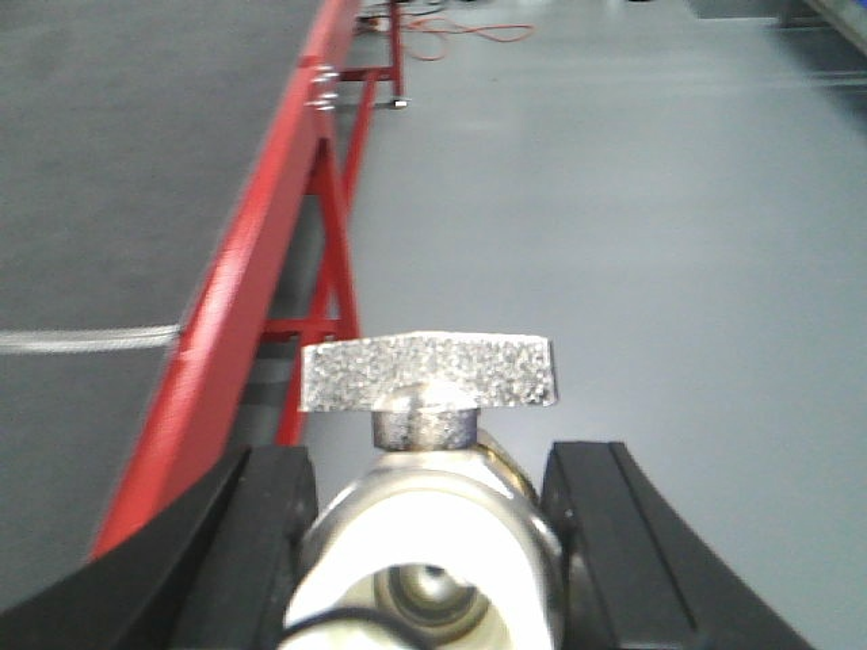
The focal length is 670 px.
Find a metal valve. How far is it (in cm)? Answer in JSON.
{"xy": [426, 382], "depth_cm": 19.1}
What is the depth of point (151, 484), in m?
0.508
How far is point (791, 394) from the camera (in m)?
1.424
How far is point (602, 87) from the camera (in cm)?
247.9
